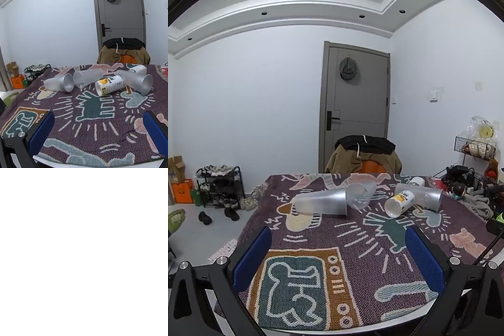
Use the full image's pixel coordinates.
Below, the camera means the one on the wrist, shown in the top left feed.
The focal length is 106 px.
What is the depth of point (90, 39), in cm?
178.9
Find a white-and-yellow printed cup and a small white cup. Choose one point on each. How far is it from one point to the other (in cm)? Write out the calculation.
White-and-yellow printed cup: pixel (108, 85), depth ~ 41.3 cm
Small white cup: pixel (138, 69), depth ~ 50.3 cm
Offset in the image plane ~ 17.5 cm
Depth offset = 50.3 - 41.3 = 9.0 cm
Straight-line distance = sqrt(offset in the image plane**2 + depth offset**2) = sqrt(17.5**2 + 9.0**2) = 19.7 cm
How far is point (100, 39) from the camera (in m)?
1.773
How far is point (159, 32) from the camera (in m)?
1.148
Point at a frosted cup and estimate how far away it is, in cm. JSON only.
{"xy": [59, 82], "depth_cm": 45.2}
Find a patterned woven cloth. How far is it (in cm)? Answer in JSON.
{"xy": [97, 117], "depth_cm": 32.4}
